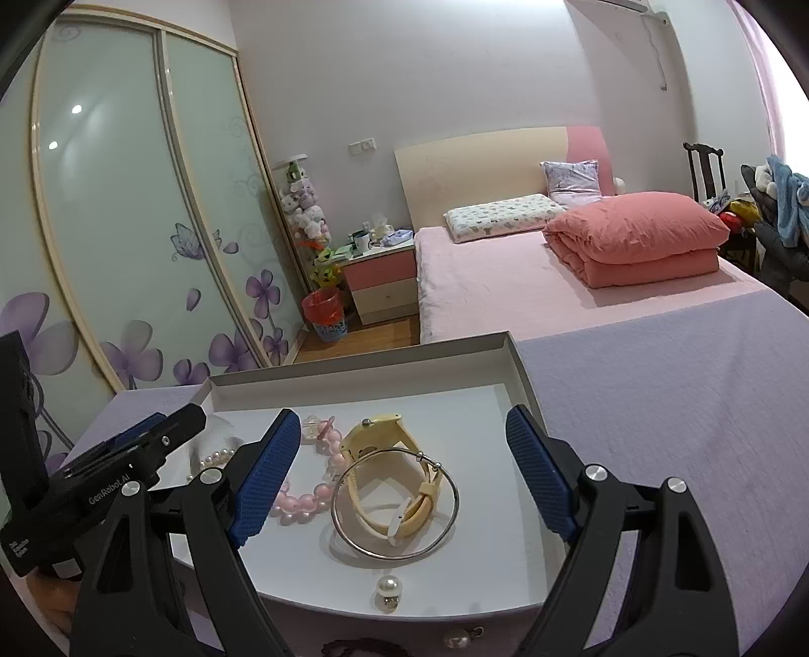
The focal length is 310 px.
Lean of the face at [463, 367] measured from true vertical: 44 degrees
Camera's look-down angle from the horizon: 28 degrees
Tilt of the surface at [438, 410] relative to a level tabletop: 2 degrees
